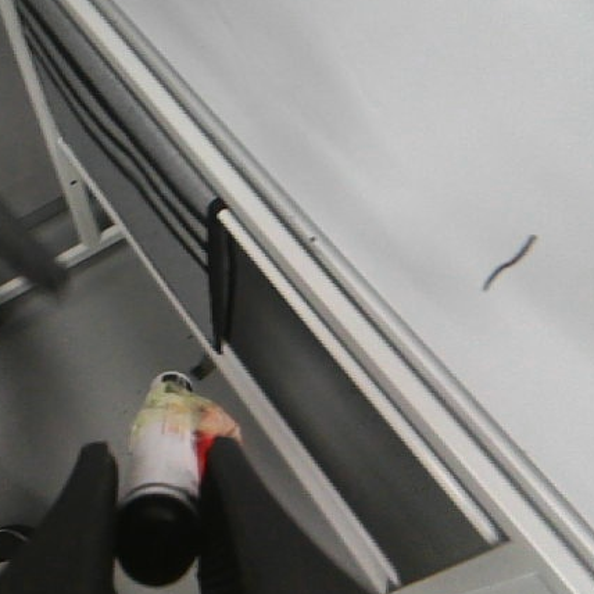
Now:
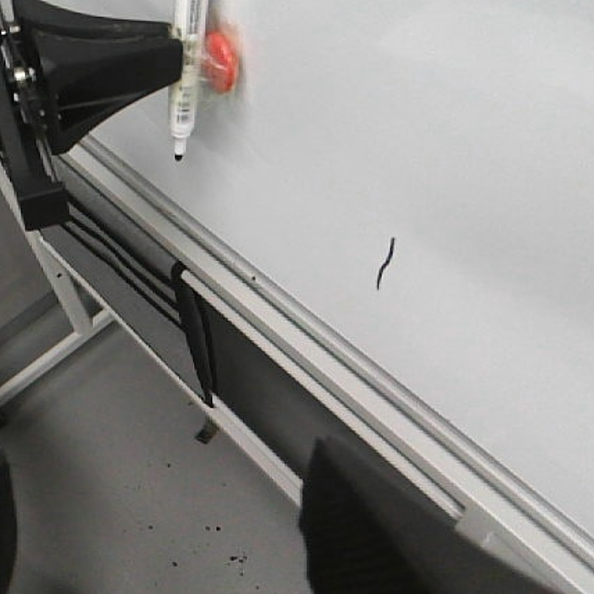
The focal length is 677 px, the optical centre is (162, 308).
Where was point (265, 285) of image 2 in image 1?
[326, 250]
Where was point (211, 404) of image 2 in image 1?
[219, 350]
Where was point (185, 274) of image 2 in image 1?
[223, 213]
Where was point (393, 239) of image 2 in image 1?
[532, 237]
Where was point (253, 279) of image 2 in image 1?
[311, 240]
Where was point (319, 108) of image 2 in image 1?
[483, 48]
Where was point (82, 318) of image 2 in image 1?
[91, 230]
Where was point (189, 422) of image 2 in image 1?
[185, 356]
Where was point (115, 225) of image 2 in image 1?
[152, 143]
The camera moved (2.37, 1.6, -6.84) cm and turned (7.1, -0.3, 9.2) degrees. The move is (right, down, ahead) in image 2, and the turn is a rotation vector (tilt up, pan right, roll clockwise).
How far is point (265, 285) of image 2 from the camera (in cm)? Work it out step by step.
In image 1: (326, 250)
Lens distortion: small
Corrected for the turn = (326, 250) rotated by (-7.1, 0.3, -9.2) degrees = (324, 308)
Disparity in x = 324 - 265 = 59 px
Pixels from centre = 324 - 162 = 162 px
Depth = (focal length × move right - pixels from centre × move ahead) / disparity = (677 × 2.37 - 162 × (-6.84)) / 59 = (1604.49 - (-1108.08)) / 59 = 2712.57 / 59 = 46.0 cm
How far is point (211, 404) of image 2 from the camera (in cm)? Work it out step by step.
In image 1: (219, 350)
Lens distortion: small
Corrected for the turn = (219, 350) rotated by (-7.1, 0.3, -9.2) degrees = (236, 425)
Disparity in x = 236 - 211 = 25 px
Pixels from centre = 236 - 162 = 74 px
Depth = (focal length × move right - pixels from centre × move ahead) / disparity = (677 × 2.37 - 74 × (-6.84)) / 25 = (1604.49 - (-506.16)) / 25 = 2110.65 / 25 = 84.4 cm
